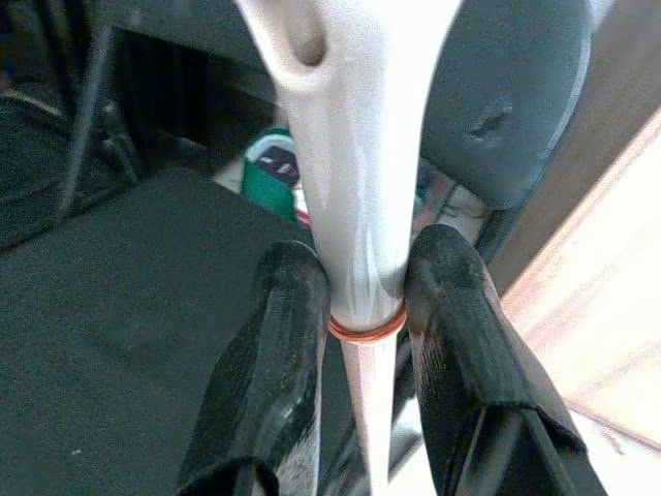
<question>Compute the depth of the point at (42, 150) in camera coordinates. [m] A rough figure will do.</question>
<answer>approximately 0.80 metres</answer>
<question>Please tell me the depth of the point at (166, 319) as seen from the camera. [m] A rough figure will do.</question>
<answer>approximately 0.39 metres</answer>
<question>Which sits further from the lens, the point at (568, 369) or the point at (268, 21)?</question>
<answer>the point at (568, 369)</answer>
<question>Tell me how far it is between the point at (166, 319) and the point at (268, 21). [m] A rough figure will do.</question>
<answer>approximately 0.38 metres</answer>
